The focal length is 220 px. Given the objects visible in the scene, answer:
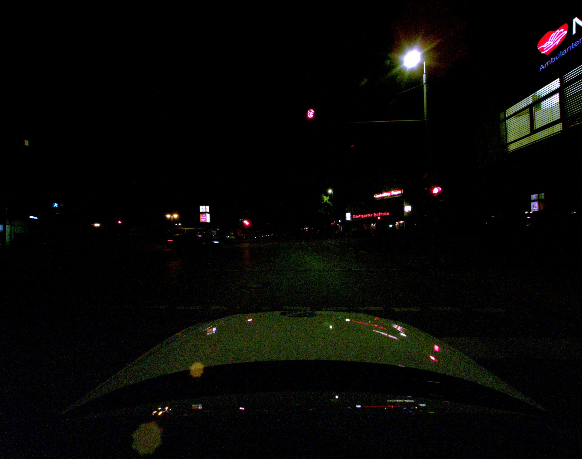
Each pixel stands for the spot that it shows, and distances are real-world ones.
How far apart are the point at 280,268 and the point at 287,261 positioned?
190 cm

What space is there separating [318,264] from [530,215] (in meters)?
14.3

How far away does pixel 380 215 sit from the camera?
30.5 meters

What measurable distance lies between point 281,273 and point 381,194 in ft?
106

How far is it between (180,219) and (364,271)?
94.6 feet

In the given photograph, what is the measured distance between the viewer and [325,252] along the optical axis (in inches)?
581

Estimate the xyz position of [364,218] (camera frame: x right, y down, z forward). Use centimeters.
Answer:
(1219, -172, 3814)

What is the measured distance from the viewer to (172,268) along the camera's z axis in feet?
30.2

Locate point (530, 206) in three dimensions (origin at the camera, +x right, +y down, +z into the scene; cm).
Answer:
(1458, -134, 1349)

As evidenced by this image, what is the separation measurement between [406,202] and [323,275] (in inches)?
1215

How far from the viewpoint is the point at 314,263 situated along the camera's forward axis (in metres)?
9.78

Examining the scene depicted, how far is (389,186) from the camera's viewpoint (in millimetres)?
34865

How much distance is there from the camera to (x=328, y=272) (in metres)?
7.67

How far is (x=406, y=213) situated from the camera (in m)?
33.0

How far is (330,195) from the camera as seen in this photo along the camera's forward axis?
132ft

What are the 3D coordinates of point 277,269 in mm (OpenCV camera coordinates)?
(-670, 1589, 8449)

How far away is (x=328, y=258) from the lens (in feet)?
38.1
